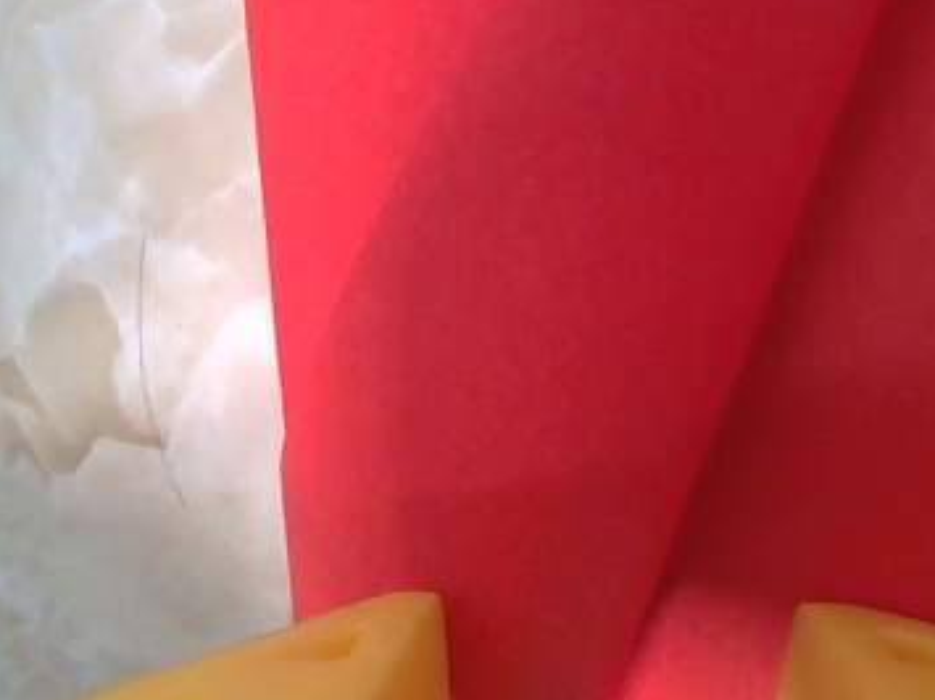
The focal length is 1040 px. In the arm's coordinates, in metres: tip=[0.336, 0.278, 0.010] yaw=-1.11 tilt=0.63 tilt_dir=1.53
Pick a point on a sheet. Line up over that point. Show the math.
Sheet: at (601, 214)
Spot straight below the gripper: (632, 641)
Gap right in the picture: about -0.001 m
Gap up in the picture: about 0.038 m
Picture right, in the arm's axes = (cos(yaw), sin(yaw)) = (cos(-1.11), sin(-1.11)) = (0.445, -0.896)
Picture up, in the arm's axes = (-sin(yaw), cos(yaw)) = (0.896, 0.445)
Move = gap right * picture right + gap up * picture up = -0.001 * (0.445, -0.896) + 0.038 * (0.896, 0.445) = (0.034, 0.018) m
Goal = tip + move = (0.336, 0.278) + (0.034, 0.018) = (0.370, 0.296) m
Length of the move = sqrt(0.034^2 + 0.018^2) = 0.038 m
Lined up before moving (within 0.02 m)? 0.038 >= 0.02, so no
